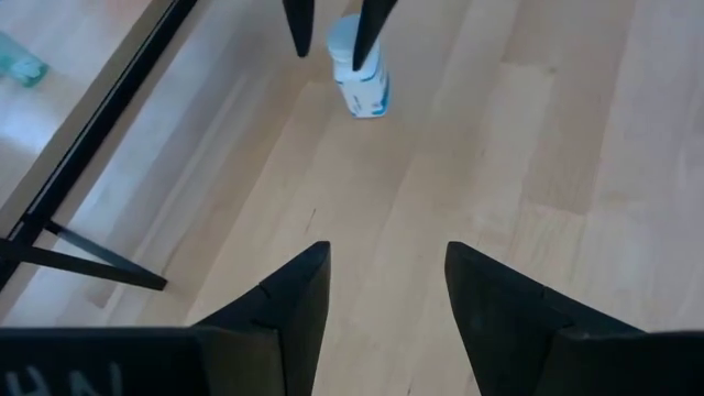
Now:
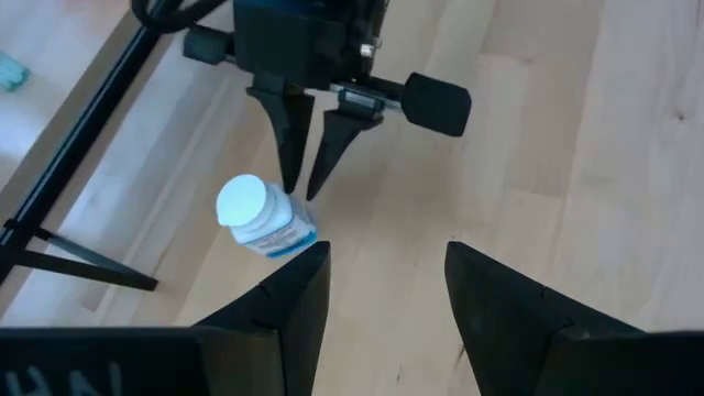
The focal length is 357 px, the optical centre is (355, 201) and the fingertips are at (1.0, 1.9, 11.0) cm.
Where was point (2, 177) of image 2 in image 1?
[18, 174]
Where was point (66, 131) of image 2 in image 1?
[78, 128]
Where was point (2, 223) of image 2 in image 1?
[19, 217]
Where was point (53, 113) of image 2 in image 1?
[69, 112]
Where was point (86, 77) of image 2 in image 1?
[104, 73]
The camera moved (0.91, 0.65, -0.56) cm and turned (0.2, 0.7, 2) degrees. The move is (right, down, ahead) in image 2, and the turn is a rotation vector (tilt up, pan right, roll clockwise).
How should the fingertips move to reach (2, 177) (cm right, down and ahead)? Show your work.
Match in image 1: (18, 174)
Lens distortion: small
Corrected for the turn = (18, 174) rotated by (-0.2, -0.7, -2) degrees = (9, 187)
Parallax in y = 187 − 177 = 10 px
Pixels from centre = 187 − 201 = -14 px
Depth = (focal length × move down − pixels from centre × move ahead) / parallax = (357 × 0.65 − (-14) × (-0.56)) / 10 = (232.05 − 7.84) / 10 = 224.21 / 10 = 22.4 cm
Right of the camera ≈ -22.4 cm
Down from the camera ≈ -1.5 cm
Offset = (right, down, depth) − fingertips = (-22.4, -1.5, 22.4) − (1.0, 1.9, 11.0) = (-23.4, -3.4, 11.4) cm
Is that point where the fingertips would close? no
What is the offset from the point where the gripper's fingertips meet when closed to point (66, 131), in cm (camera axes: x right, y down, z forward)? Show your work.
Match in image 1: (78, 128)
Lens distortion: small
Corrected for the turn = (78, 128) rotated by (-0.2, -0.7, -2) degrees = (69, 138)
Parallax in y = 138 − 131 = 7 px, too small to triangulate
Depth by eye ≈ 24.3 cm
Right of the camera ≈ -20.0 cm
Down from the camera ≈ -4.8 cm
Offset = (right, down, depth) − fingertips = (-20.0, -4.8, 24.3) − (1.0, 1.9, 11.0) = (-21.0, -6.7, 13.3) cm
Is that point where the fingertips would close? no
